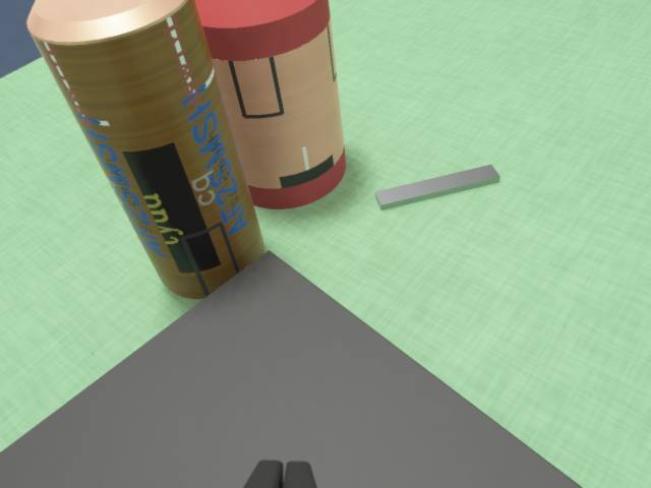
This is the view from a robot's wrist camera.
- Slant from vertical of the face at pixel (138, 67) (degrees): 0 degrees
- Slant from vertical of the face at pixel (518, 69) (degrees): 90 degrees
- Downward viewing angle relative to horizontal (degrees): 47 degrees
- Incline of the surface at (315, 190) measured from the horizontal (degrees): 90 degrees
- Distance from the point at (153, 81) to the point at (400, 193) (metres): 0.148 meters
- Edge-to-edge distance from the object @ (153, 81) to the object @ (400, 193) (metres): 0.062 meters
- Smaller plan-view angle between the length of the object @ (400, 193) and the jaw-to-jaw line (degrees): 15 degrees
